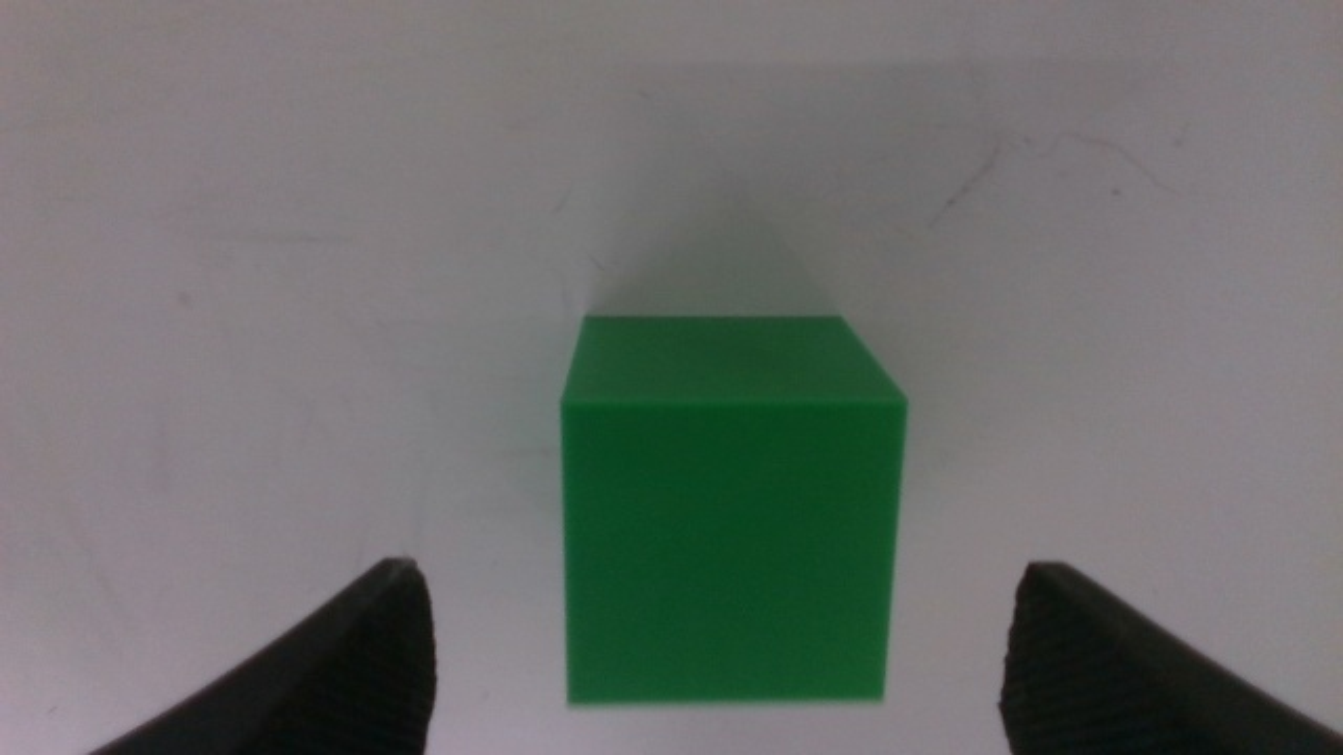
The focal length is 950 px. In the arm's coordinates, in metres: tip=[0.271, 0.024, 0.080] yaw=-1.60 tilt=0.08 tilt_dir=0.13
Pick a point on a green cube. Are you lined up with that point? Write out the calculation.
Green cube: pixel (731, 504)
Spot straight below the gripper: (718, 555)
Offset right in the picture ≈ 0.001 m
Offset up in the picture ≈ 0.007 m
Picture right, in the arm's axes = (cos(yaw), sin(yaw)) = (cos(-1.60), sin(-1.60)) = (-0.029, -1.000)
Picture up, in the arm's axes = (-sin(yaw), cos(yaw)) = (1.000, -0.029)
Move = offset right × picture right + offset up × picture up = 0.001 × (-0.029, -1.000) + 0.007 × (1.000, -0.029) = (0.007, -0.001) m
Target = tip + move = (0.271, 0.024) + (0.007, -0.001) = (0.278, 0.023) m
Length of the move = √(0.007² + (-0.001)²) = 0.007 m
Lined up (within 0.02 m)? 0.007 < 0.02, so yes
